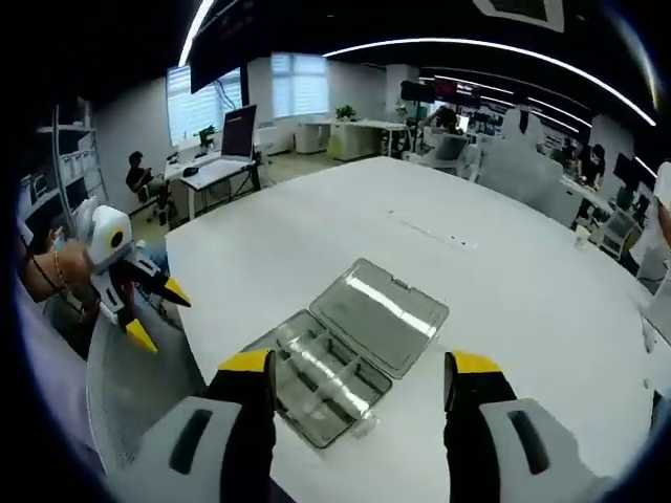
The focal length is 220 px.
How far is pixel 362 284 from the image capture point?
0.327 meters

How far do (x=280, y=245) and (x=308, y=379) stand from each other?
0.329 m

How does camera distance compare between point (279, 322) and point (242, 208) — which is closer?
point (279, 322)

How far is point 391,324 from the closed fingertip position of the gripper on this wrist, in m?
0.161

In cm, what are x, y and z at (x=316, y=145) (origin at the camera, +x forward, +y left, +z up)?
(435.7, 78.6, 241.4)

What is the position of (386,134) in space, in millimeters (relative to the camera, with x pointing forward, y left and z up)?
(3949, -689, 2441)

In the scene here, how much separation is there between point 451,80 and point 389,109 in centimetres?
363.9

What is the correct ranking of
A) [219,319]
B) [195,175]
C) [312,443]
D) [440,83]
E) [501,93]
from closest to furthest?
[312,443] → [219,319] → [195,175] → [440,83] → [501,93]

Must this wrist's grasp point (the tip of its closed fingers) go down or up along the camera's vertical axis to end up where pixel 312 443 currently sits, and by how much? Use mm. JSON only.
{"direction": "down", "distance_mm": 170}

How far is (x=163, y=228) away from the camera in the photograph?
2.147 m

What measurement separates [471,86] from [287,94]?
12.223ft

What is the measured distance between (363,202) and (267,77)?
4.705 meters

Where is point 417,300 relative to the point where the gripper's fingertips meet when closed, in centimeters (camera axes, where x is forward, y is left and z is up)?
(16.4, -7.9, -0.6)

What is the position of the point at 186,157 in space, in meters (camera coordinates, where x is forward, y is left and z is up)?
(1.779, 1.865, 1.102)

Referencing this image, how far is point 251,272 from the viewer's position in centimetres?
43.0

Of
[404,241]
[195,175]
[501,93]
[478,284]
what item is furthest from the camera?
[501,93]

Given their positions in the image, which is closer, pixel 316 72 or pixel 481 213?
pixel 481 213

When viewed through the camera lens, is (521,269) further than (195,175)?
No

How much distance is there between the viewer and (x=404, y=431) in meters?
0.203

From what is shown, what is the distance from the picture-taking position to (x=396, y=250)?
0.493 meters

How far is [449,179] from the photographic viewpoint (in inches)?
37.10

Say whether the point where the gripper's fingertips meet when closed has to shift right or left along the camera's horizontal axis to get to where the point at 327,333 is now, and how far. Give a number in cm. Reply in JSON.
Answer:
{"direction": "left", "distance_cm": 4.3}

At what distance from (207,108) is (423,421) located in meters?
4.810

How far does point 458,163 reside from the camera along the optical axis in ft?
6.311

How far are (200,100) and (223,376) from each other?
473.9 cm

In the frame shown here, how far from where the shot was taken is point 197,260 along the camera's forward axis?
45.7 cm

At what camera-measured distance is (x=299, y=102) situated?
397.3 centimetres
